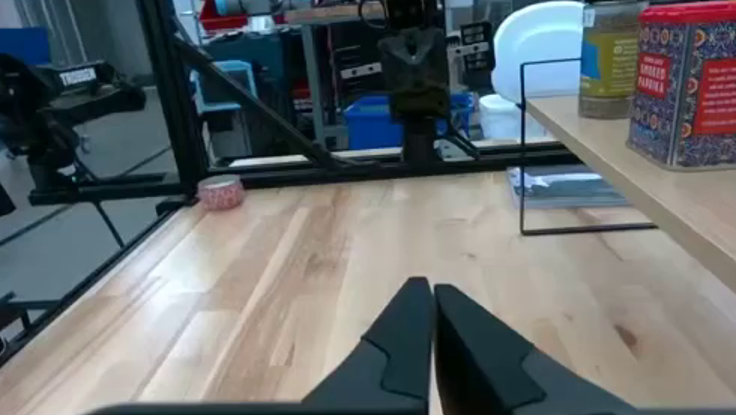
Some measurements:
Find the distance between the surface at (289, 20) and the camera.
A) 146.6 centimetres
B) 450.4 centimetres
C) 789.4 centimetres
D) 256.9 centimetres
D
Checking: how far is the surface at (199, 390) from my camera right now?
A) 73.1 centimetres
B) 17.2 centimetres
C) 151.0 centimetres
D) 35.4 centimetres
D
How much is the distance from the surface at (289, 20) to the surface at (199, 390)?
A) 249.1 centimetres
B) 104.3 centimetres
C) 161.2 centimetres
A
